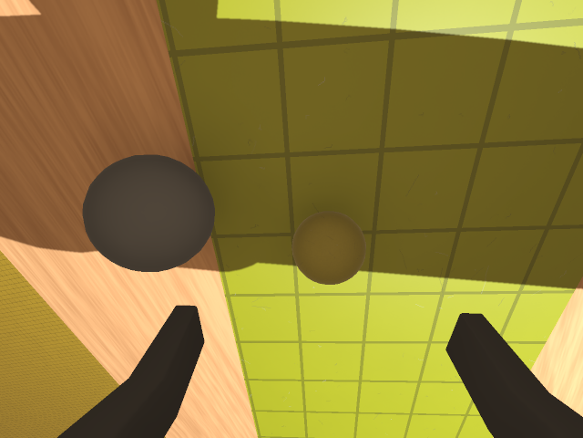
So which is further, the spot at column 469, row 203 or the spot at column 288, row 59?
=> the spot at column 469, row 203
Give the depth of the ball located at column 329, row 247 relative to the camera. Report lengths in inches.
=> 5.0 in
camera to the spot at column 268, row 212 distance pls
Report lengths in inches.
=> 6.4 in
